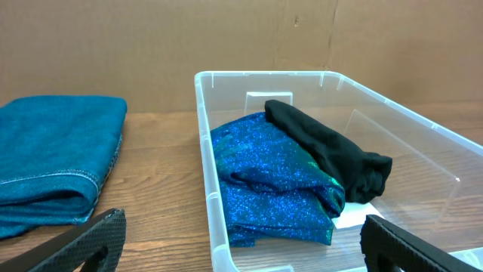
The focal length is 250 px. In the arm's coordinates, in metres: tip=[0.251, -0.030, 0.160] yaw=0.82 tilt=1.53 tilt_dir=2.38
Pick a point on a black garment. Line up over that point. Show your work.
Black garment: at (359, 168)
Spot straight below the gripper: below the image
Gap right in the image ≈ 0.152 m
Gap up in the image ≈ 0.180 m
Image right, in the arm's axes = (cos(yaw), sin(yaw)) = (cos(0.82), sin(0.82)) = (0.682, 0.731)
Image up, in the arm's axes = (-sin(yaw), cos(yaw)) = (-0.731, 0.682)
Move = gap right × image right + gap up × image up = 0.152 × (0.682, 0.731) + 0.180 × (-0.731, 0.682) = (-0.028, 0.234) m
Goal = tip + move = (0.251, -0.030) + (-0.028, 0.234) = (0.223, 0.204) m
Distance to move = √((-0.028)² + 0.234²) = 0.236 m
Lined up to begin with (within 0.02 m)? 0.236 ≥ 0.02, so no
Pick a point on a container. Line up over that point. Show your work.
Container: at (430, 202)
Spot straight below the gripper: below the image
Gap right in the image ≈ 0.247 m
Gap up in the image ≈ 0.162 m
Image right, in the arm's axes = (cos(yaw), sin(yaw)) = (cos(0.82), sin(0.82)) = (0.682, 0.731)
Image up, in the arm's axes = (-sin(yaw), cos(yaw)) = (-0.731, 0.682)
Move = gap right × image right + gap up × image up = 0.247 × (0.682, 0.731) + 0.162 × (-0.731, 0.682) = (0.050, 0.291) m
Goal = tip + move = (0.251, -0.030) + (0.050, 0.291) = (0.301, 0.261) m
Distance to move = √(0.050² + 0.291²) = 0.295 m
Lined up to begin with (within 0.02 m)? 0.295 ≥ 0.02, so no
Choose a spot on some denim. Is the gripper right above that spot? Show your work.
Denim: at (61, 136)
Spot straight below the gripper: below the image
Gap right in the image ≈ -0.269 m
Gap up in the image ≈ 0.258 m
Image right, in the arm's axes = (cos(yaw), sin(yaw)) = (cos(0.82), sin(0.82)) = (0.682, 0.731)
Image up, in the arm's axes = (-sin(yaw), cos(yaw)) = (-0.731, 0.682)
Move = gap right × image right + gap up × image up = -0.269 × (0.682, 0.731) + 0.258 × (-0.731, 0.682) = (-0.372, -0.021) m
Goal = tip + move = (0.251, -0.030) + (-0.372, -0.021) = (-0.121, -0.051) m
Distance to move = √((-0.372)² + (-0.021)²) = 0.373 m
Lined up (within 0.02 m)? 0.373 ≥ 0.02, so no
